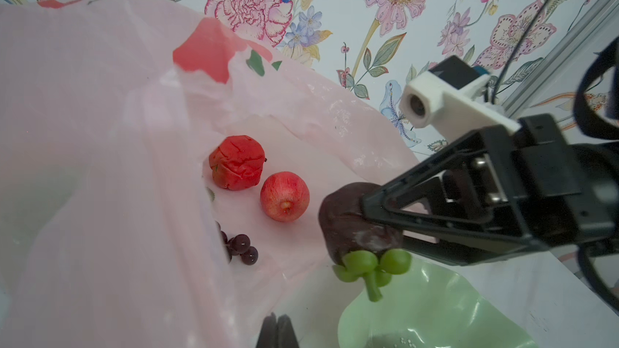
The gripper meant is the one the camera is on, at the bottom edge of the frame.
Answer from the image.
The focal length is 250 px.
(1) What horizontal-and-vertical displacement aligns the gripper with the round dark maroon fruit seen at <345, 218>? (Unit: meters) Tell me briefly.
Solution: 0.047m to the right and 0.001m up, then it's aligned.
(2) is the crumpled fruit seen at <237, 162> more right than the gripper fingers
Solution: No
(3) Is the gripper pointing at the round apple seen at <283, 201> tightly enough, meaning within 0.03m?
Solution: No
(4) Ignoring left-right and up-down, how far ahead of the fingers along the gripper's axis is the crumpled fruit seen at <237, 162>? (Unit: meters) Answer in a sentence.
Solution: It's 0.228m.
